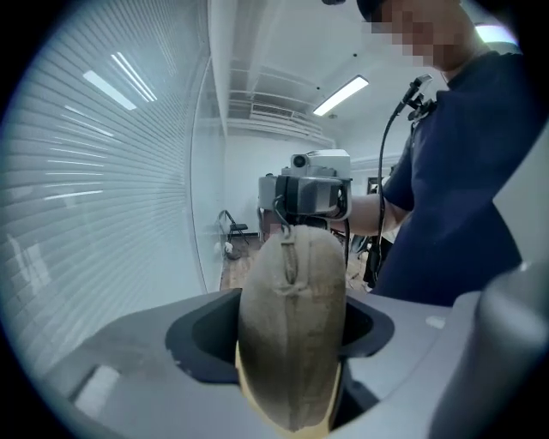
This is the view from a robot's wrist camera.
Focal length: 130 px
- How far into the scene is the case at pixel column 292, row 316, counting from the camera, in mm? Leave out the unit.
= 70
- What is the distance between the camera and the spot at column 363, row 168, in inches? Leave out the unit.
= 116.4
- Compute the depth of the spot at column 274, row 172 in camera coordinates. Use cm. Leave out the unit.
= 336.1
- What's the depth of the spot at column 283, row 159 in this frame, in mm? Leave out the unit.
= 3357
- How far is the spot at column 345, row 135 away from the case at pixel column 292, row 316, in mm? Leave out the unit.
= 4376
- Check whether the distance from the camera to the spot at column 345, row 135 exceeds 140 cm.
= Yes.
